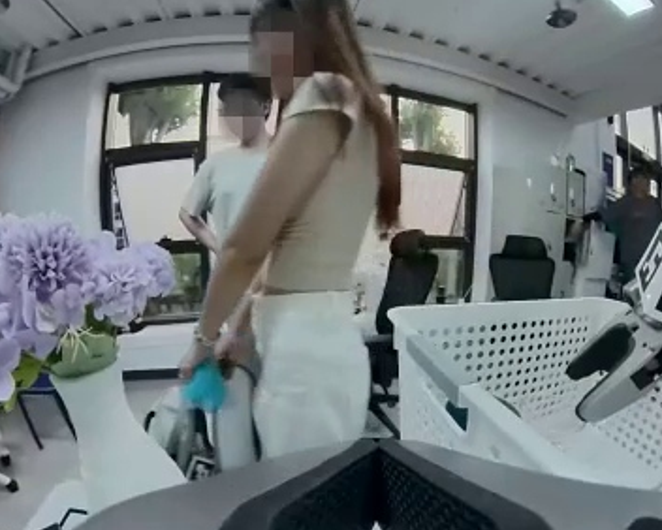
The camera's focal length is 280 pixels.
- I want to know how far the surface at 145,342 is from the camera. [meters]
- 2.14 m
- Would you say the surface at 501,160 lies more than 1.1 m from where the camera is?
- yes
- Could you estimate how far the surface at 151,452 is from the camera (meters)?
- 0.20 m
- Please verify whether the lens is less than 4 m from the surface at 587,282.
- yes
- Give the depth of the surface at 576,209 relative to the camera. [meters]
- 2.21 m
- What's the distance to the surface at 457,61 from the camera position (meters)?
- 2.23 m
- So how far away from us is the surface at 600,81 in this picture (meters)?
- 1.98 m
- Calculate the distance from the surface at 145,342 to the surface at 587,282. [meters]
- 4.22 m
